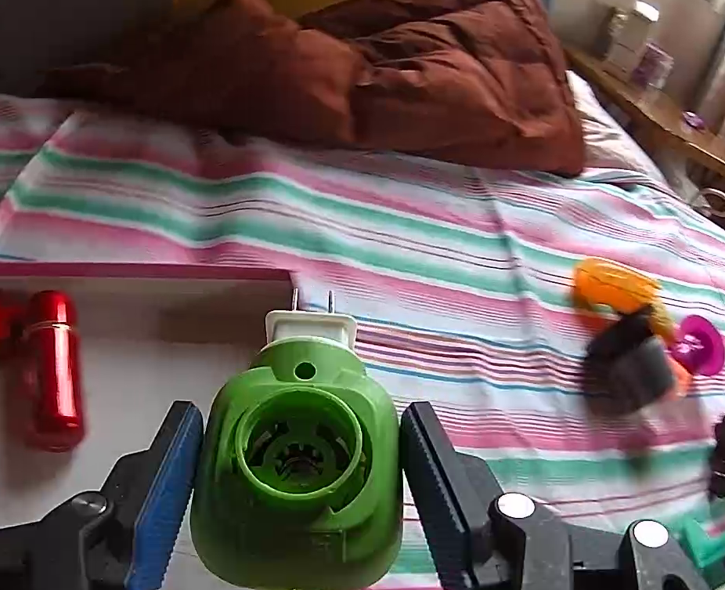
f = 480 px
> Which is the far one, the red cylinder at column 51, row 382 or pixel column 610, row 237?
My answer is pixel column 610, row 237.
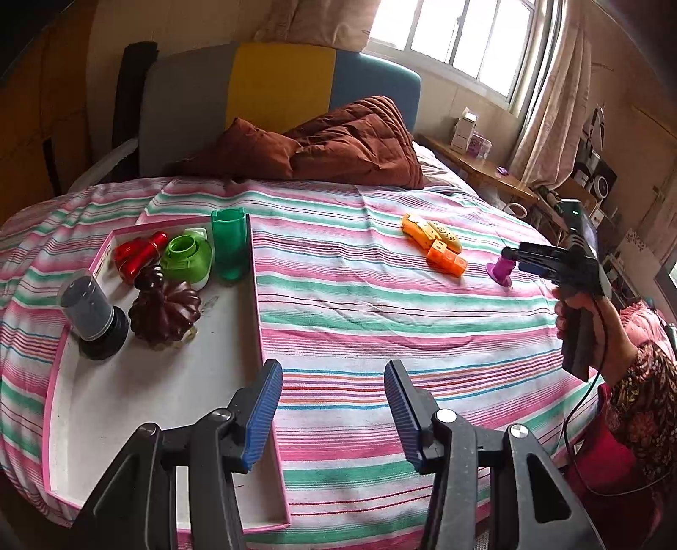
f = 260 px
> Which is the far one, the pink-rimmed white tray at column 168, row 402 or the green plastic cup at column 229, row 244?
My answer is the green plastic cup.
